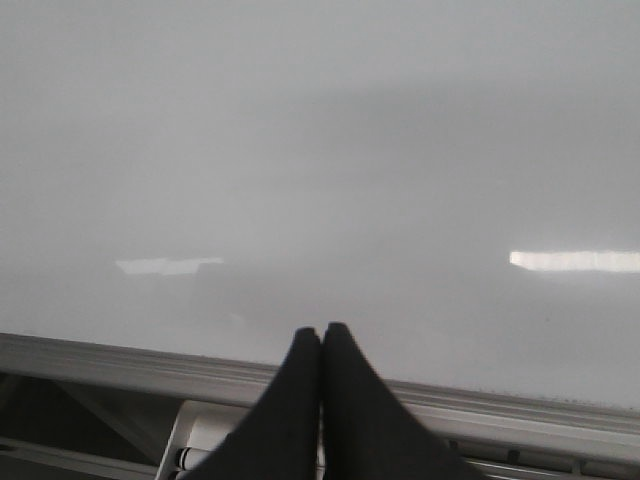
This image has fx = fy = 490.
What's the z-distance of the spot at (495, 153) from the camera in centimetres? 21cm.
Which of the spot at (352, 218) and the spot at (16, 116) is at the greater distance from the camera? The spot at (16, 116).
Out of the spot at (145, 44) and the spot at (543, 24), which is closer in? The spot at (543, 24).
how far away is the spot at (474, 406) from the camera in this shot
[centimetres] 20cm.
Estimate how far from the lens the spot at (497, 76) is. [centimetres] 21cm.
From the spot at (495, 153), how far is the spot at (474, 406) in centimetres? 11cm.
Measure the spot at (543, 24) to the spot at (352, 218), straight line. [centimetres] 11cm.
